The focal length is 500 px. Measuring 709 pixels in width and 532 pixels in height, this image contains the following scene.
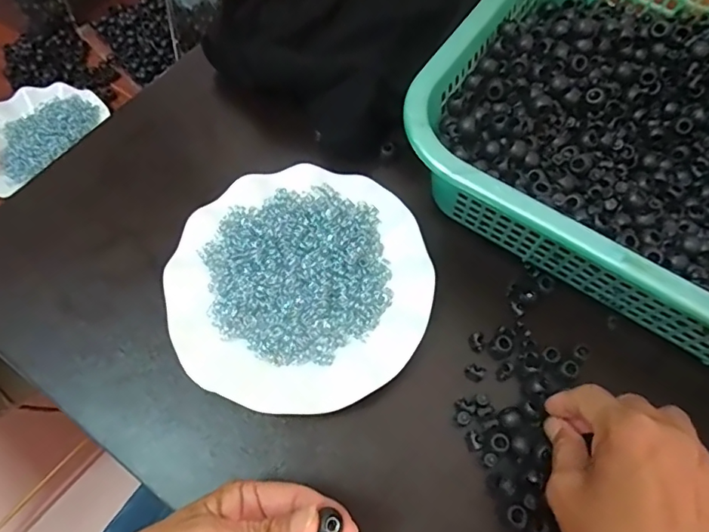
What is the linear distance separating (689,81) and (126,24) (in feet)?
2.399

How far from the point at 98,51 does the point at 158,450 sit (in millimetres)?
649

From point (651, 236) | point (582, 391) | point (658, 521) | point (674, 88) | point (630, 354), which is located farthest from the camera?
point (674, 88)

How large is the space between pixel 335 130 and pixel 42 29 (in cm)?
61.5

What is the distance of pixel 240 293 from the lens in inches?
14.03

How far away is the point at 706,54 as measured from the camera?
0.388m

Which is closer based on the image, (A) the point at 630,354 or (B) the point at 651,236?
(B) the point at 651,236

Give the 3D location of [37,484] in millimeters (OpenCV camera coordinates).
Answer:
(-566, 390, 892)

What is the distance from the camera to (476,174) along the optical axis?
30.8 centimetres

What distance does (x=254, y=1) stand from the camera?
441mm

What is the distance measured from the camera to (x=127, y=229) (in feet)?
1.278

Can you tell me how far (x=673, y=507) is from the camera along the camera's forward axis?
0.234 metres

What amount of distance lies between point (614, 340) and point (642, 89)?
0.662 ft

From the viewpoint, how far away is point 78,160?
0.418 metres

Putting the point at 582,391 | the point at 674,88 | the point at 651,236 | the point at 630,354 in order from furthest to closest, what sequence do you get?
the point at 674,88, the point at 630,354, the point at 651,236, the point at 582,391

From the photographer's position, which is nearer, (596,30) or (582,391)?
(582,391)

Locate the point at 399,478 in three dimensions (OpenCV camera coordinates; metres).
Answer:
(0.030, 0.142, 0.333)

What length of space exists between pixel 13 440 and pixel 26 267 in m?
0.675

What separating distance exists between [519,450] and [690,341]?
14.0 cm

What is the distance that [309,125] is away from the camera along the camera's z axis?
16.74 inches

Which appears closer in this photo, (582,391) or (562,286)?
(582,391)

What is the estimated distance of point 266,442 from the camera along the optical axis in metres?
0.333

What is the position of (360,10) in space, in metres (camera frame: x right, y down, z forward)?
(0.005, -0.218, 0.427)
